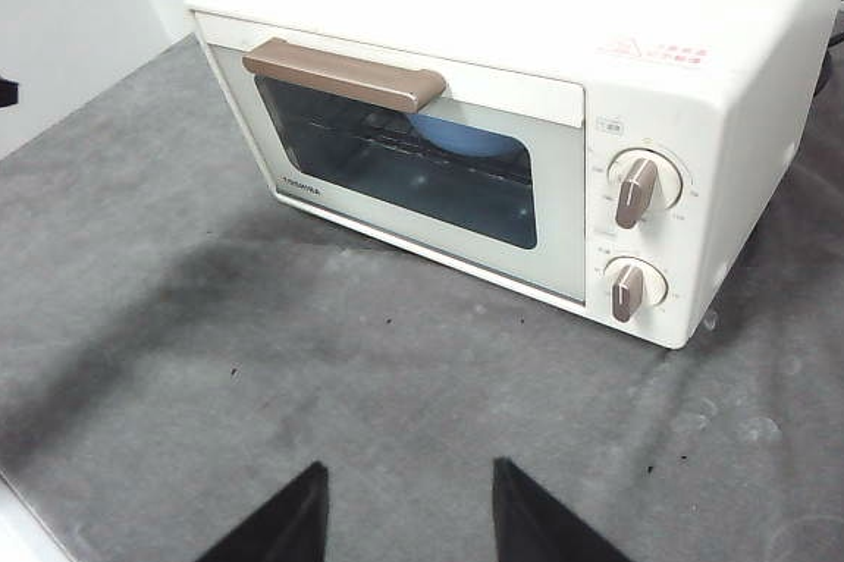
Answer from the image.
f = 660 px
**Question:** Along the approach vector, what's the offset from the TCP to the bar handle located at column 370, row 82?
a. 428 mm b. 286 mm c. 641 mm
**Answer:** b.

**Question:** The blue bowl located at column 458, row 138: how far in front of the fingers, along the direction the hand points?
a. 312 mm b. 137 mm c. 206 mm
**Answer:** a.

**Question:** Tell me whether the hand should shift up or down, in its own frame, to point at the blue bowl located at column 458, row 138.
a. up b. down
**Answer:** a.

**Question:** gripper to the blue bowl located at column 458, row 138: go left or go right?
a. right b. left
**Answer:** a.

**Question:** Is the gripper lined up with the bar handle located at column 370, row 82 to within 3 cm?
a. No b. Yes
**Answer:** a.

